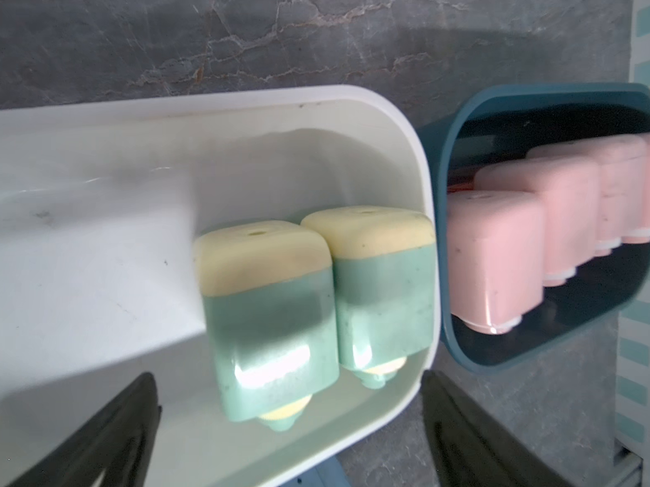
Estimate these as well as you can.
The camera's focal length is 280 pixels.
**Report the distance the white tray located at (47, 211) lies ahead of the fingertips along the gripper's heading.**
2.7 inches

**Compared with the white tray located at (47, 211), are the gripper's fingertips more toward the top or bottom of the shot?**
Bottom

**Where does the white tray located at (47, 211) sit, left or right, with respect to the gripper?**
Left

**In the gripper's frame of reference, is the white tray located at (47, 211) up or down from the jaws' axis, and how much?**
1.3 inches up

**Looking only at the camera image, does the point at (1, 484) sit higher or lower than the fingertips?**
Lower

